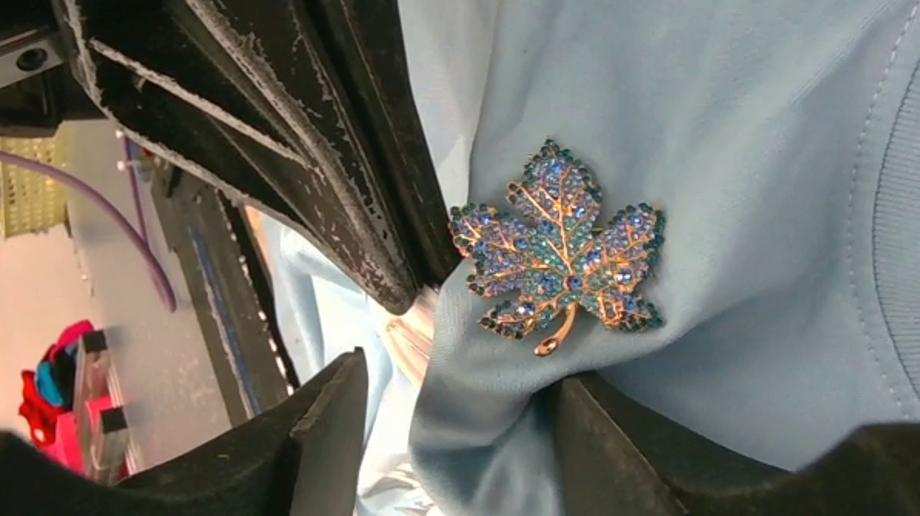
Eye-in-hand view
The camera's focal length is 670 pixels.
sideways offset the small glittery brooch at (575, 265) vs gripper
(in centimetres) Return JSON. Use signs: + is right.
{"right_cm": 2.2}
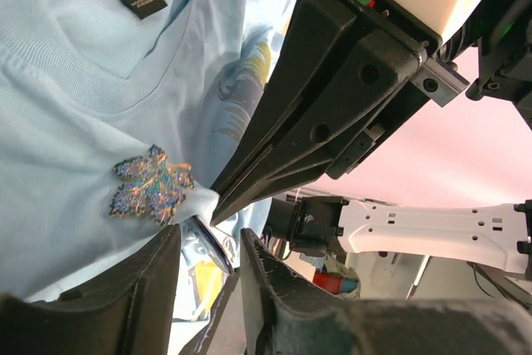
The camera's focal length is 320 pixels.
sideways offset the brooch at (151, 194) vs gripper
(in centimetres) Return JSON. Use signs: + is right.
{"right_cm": -2.9}
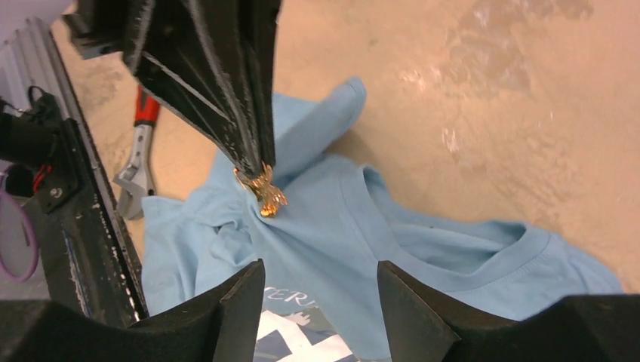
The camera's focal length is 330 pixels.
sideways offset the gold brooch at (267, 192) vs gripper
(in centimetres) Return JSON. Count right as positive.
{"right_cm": -3.0}
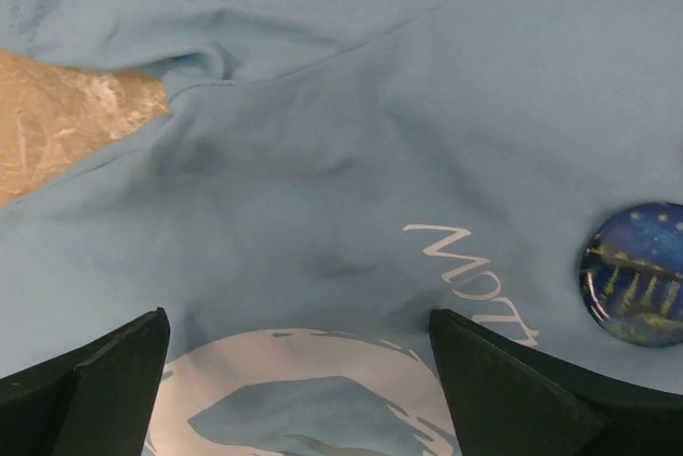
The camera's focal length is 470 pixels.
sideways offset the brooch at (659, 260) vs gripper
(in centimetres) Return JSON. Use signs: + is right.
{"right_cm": 10.9}
